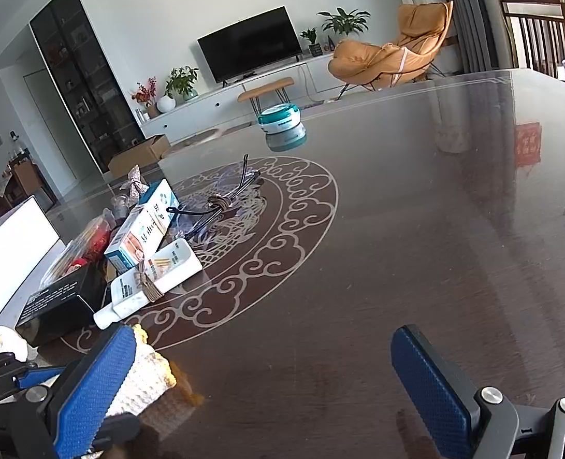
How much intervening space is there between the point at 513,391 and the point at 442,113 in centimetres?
38.3

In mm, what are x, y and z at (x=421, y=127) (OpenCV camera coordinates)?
(178, -130, 365)

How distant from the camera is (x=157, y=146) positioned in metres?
2.781

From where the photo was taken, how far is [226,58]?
2.659 meters

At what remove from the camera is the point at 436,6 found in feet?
4.745

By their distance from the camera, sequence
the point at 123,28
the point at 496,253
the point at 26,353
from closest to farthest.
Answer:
the point at 496,253 → the point at 26,353 → the point at 123,28

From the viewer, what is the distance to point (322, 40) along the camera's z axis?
8.220 feet

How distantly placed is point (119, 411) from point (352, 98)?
60.3 centimetres

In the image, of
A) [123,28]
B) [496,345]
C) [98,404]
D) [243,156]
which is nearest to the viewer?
[98,404]

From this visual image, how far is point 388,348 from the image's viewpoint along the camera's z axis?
6.07 inches

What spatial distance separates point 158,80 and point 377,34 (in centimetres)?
215.9

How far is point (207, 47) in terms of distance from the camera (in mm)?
2607

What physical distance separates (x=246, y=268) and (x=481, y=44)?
8.336 ft

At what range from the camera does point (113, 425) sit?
0.134 meters

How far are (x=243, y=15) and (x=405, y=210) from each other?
2950mm

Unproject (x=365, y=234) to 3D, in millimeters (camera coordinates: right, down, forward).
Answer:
(63, 4, 237)

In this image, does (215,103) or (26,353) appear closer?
(26,353)

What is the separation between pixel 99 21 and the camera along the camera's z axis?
237.6cm

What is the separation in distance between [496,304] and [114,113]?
3623mm

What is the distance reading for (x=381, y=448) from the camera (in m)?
0.111

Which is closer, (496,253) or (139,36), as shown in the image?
(496,253)

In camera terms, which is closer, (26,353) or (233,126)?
(26,353)

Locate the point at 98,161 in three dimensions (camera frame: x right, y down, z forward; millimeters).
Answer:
(-2167, -818, 3273)
